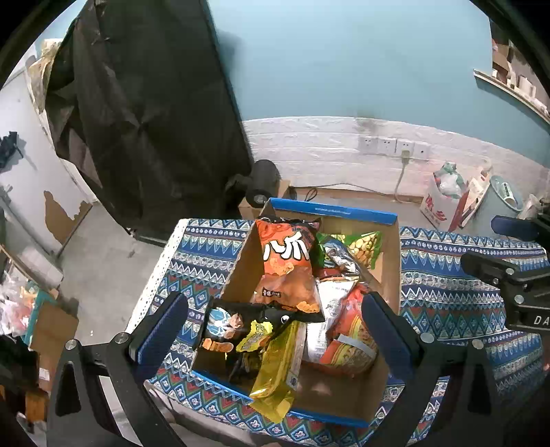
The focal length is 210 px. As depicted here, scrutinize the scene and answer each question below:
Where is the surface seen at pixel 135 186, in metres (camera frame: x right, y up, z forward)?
(-0.442, 0.143, 0.562)

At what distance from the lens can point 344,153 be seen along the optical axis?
2.816ft

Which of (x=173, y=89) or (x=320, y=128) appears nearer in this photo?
(x=173, y=89)

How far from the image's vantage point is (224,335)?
20.6cm

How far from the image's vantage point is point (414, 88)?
0.52 metres

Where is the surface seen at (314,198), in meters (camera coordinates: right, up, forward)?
(0.208, 0.167, 1.054)

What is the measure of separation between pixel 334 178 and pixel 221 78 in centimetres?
68.9

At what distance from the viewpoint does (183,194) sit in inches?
24.14

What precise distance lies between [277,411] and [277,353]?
2.76 inches

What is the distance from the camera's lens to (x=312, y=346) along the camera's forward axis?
247 millimetres

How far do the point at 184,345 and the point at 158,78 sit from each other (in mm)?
656

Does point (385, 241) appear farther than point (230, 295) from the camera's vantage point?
Yes

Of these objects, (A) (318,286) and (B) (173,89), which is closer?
(A) (318,286)

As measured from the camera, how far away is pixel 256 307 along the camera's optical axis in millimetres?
237

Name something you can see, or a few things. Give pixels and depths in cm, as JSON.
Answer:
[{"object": "long yellow pack", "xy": [278, 371], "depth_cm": 18.0}, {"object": "blue-edged cardboard box", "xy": [344, 214], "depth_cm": 33.7}, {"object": "orange chip bag", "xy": [287, 265], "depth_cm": 25.5}, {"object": "black backdrop", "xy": [144, 113], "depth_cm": 40.2}, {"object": "green bag", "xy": [364, 246], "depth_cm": 32.6}, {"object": "red-orange bag", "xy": [351, 340], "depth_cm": 23.0}]

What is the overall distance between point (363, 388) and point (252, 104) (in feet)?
3.21

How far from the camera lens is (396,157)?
783 mm

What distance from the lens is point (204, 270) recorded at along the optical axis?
17.68 inches
